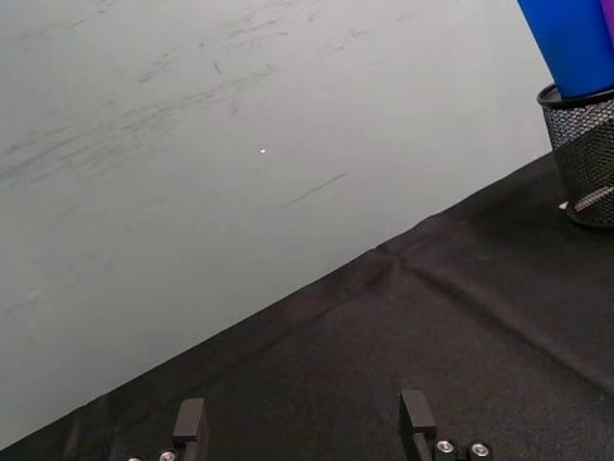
**Question:** Checking: how far is the surface at [505, 93] from my camera right now? Measure in cm. A rough figure will do. Spell it out.
**Answer:** eighty-two centimetres

**Question:** How far off is the blue cup at [573, 25] from whoever took this picture? Measure in cm. A rough figure will do. Spell it out.
**Answer:** thirty centimetres

**Question:** does the surface at [251, 40] sit further than 27 centimetres away from the lens
**Answer:** yep

